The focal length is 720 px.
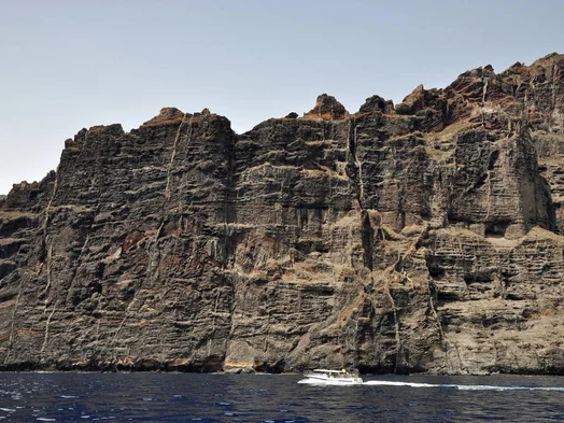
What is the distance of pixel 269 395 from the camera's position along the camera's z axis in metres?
65.4

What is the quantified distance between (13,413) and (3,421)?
14.7ft

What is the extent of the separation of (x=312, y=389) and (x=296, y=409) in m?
21.8

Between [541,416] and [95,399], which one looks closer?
[541,416]

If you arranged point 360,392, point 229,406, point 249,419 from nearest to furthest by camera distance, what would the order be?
point 249,419 → point 229,406 → point 360,392

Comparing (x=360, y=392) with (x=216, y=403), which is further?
(x=360, y=392)

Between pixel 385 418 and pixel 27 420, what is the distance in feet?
76.4

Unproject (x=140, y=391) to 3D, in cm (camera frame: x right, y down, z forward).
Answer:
(-1362, 1732, 6912)

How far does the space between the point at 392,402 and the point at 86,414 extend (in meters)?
25.4

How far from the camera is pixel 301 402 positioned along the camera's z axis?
59.5 m

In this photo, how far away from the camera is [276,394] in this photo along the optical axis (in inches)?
2625

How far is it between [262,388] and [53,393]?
20.8 metres

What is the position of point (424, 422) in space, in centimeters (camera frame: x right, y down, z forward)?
(916, 1357, 4633)

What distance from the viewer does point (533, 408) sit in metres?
54.8

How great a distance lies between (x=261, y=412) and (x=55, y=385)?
3538 centimetres

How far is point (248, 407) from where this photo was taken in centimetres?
5466

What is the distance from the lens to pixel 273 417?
48.1 meters

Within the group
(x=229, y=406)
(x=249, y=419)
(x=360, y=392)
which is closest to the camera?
(x=249, y=419)

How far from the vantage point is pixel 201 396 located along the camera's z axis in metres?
63.9

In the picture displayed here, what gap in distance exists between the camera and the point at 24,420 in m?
44.9

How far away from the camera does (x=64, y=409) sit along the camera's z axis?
5164 centimetres

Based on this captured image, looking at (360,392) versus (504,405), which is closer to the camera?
(504,405)

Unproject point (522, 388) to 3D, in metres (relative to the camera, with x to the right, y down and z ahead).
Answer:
(25.05, 18.41, 75.16)
